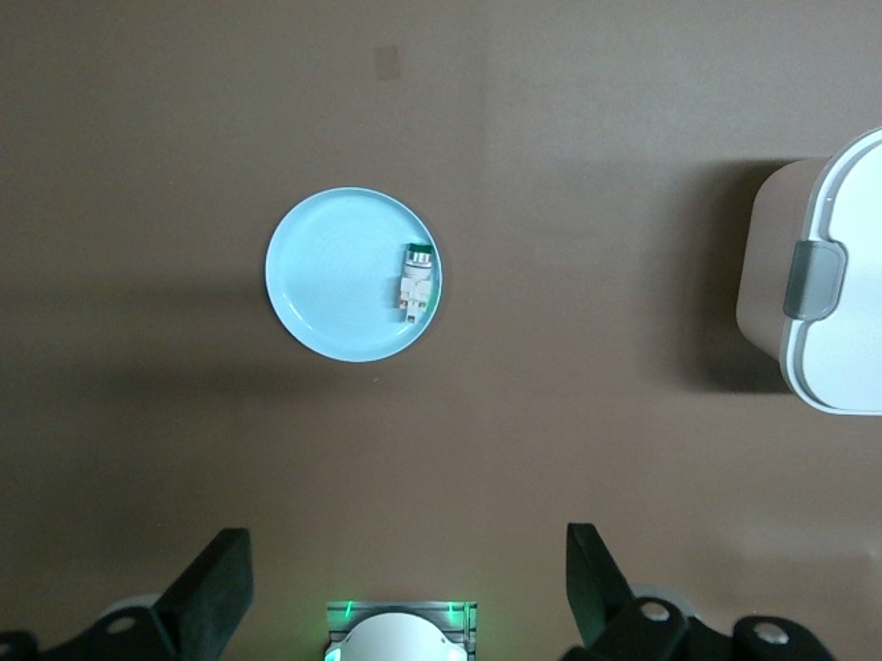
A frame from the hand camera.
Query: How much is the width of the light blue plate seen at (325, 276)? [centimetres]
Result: Maybe 18.6 cm.
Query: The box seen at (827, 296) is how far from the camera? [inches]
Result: Approximately 16.8 in.
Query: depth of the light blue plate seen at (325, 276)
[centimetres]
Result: Approximately 57.5 cm.
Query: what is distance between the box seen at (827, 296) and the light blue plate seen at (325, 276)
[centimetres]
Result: My estimate is 46.3 cm.
